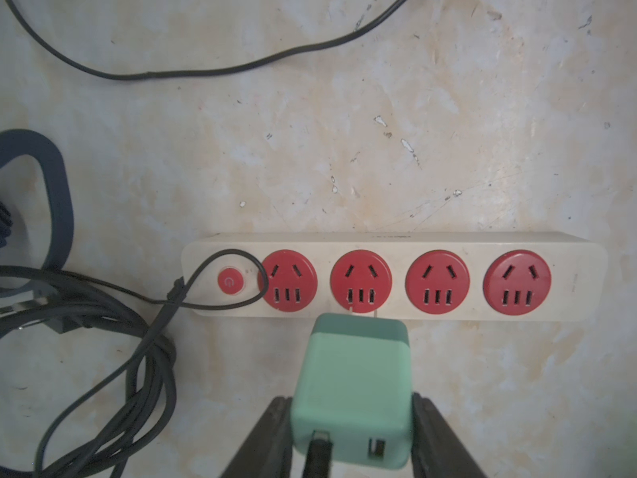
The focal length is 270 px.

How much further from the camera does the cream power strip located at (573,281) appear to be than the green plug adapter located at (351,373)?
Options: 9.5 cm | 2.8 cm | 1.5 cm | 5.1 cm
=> 5.1 cm
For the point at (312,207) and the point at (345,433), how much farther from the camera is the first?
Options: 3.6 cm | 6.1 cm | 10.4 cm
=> 10.4 cm
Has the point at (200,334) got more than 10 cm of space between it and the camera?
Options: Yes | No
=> Yes
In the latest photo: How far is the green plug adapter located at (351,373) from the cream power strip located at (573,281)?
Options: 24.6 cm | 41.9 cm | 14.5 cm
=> 14.5 cm
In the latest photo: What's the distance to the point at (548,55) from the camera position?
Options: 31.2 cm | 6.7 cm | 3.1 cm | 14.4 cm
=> 14.4 cm
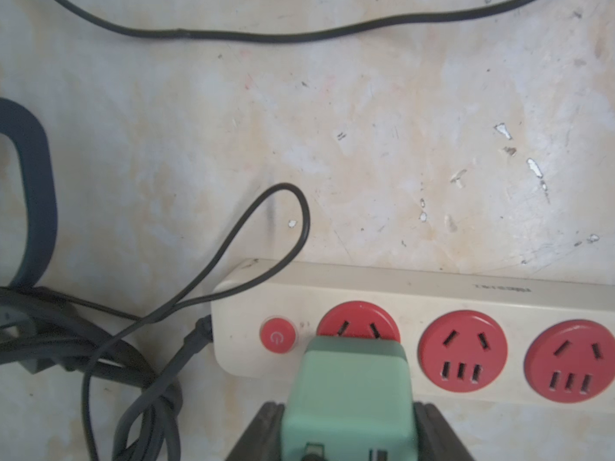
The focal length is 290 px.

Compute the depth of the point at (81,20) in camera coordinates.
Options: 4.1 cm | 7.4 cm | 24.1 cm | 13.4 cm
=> 13.4 cm
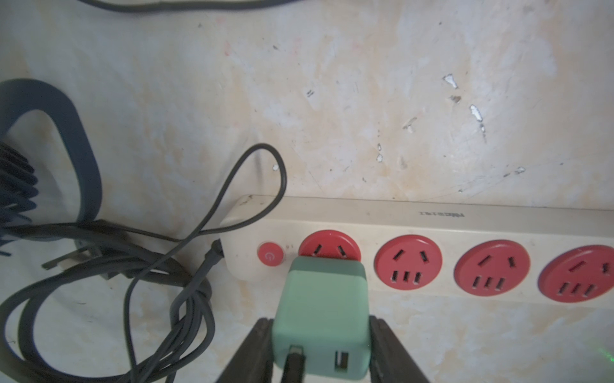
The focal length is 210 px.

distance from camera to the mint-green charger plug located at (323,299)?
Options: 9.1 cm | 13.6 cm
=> 9.1 cm
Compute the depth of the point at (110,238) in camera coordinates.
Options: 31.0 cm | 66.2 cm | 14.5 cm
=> 14.5 cm
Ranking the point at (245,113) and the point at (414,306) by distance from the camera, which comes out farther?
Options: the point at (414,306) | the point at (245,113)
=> the point at (414,306)
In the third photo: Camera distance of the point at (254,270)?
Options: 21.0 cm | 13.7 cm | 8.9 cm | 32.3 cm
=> 13.7 cm
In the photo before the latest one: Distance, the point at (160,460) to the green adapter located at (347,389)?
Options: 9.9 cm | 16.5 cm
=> 16.5 cm
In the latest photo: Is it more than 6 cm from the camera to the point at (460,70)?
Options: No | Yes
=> Yes
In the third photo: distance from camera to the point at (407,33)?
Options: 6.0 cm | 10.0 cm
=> 10.0 cm
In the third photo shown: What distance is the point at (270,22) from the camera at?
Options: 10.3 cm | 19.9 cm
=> 10.3 cm
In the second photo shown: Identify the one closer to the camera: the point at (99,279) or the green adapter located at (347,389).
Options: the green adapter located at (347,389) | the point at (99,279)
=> the green adapter located at (347,389)
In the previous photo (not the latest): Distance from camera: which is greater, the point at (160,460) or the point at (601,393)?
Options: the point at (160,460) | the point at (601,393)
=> the point at (160,460)
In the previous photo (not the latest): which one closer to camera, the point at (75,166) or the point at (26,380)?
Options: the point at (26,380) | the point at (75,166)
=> the point at (75,166)
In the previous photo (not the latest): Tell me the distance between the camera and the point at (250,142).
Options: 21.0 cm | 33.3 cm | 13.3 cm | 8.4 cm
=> 13.3 cm
